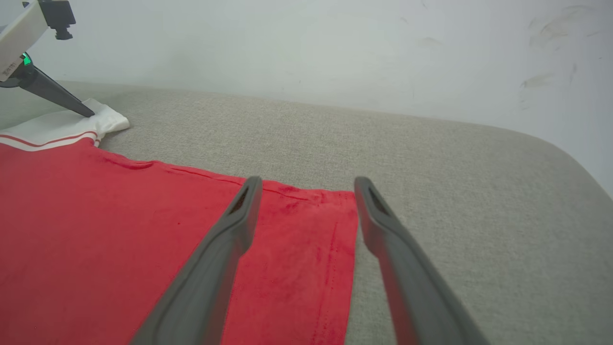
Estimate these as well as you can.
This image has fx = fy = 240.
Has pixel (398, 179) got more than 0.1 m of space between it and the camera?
yes
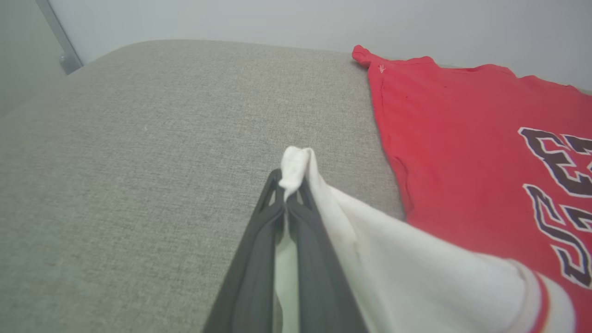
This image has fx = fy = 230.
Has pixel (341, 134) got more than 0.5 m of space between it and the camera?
no
